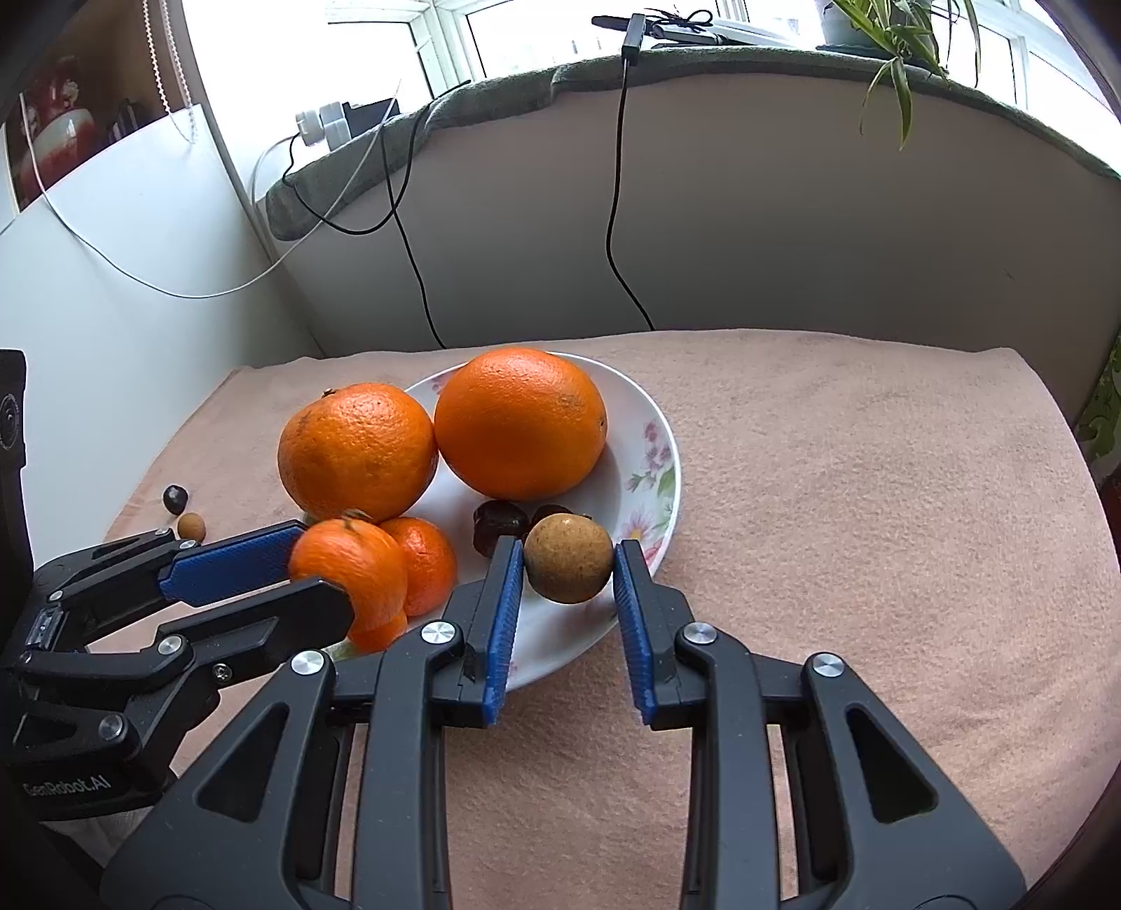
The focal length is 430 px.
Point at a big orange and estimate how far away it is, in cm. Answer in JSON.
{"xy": [519, 421], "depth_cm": 15.3}
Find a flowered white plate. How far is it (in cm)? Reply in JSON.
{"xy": [632, 491], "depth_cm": 16.4}
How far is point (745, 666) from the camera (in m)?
0.066
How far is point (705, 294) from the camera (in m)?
0.364
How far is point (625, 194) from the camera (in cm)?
31.9
